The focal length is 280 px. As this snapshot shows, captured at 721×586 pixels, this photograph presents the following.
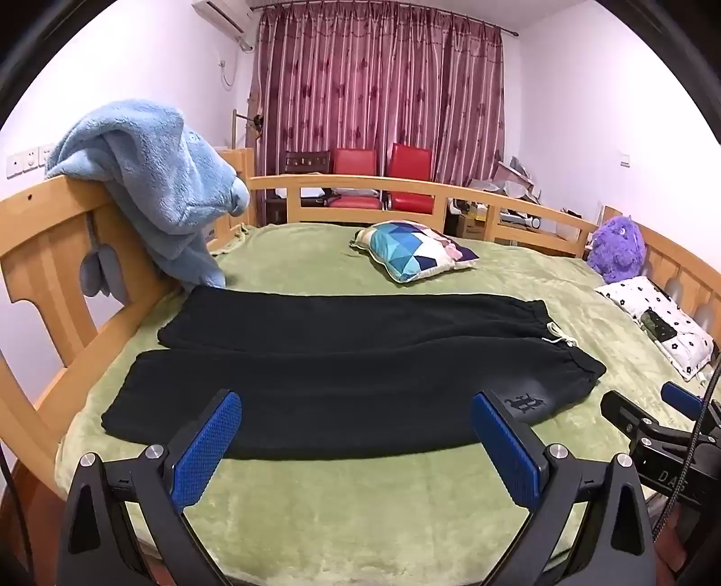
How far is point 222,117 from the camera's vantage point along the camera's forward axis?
5.462ft

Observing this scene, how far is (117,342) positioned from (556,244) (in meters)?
1.852

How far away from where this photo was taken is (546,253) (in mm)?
1227

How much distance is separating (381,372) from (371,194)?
177.7cm

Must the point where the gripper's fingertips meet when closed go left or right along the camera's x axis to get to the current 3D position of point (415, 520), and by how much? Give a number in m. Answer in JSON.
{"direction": "right", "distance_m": 0.069}

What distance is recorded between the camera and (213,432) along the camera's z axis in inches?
3.29

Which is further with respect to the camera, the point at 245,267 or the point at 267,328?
the point at 245,267

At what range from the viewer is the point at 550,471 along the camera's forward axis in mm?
58

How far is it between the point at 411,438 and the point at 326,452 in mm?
116

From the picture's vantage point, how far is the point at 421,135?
2.052 metres

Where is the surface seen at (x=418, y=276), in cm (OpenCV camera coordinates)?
(18.0, -10.7, 77.7)

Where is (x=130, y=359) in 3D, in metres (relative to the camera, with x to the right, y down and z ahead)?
(-0.459, 0.094, 0.423)

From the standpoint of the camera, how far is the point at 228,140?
1.810m

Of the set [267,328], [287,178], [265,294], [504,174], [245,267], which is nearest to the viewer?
[267,328]

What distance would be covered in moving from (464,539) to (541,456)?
0.277m

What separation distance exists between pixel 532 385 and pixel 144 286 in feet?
2.951

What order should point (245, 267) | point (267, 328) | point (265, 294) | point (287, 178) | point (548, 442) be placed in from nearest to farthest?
1. point (548, 442)
2. point (267, 328)
3. point (265, 294)
4. point (245, 267)
5. point (287, 178)

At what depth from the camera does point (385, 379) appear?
1.440 feet

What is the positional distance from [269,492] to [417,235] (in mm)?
805

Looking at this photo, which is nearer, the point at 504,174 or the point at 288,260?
the point at 288,260

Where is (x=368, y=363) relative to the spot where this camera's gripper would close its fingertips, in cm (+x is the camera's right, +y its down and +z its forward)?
(2.1, 4.7, 32.6)

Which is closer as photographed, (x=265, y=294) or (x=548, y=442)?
(x=548, y=442)

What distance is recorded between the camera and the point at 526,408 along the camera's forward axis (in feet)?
1.249

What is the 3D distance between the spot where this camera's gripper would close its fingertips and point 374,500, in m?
0.236

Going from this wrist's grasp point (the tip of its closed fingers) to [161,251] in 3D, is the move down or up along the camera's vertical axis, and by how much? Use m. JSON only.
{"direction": "up", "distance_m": 0.179}

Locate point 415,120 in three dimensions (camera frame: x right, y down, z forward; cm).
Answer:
(52.8, -170.3, 198.0)

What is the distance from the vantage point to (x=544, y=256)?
1153 mm
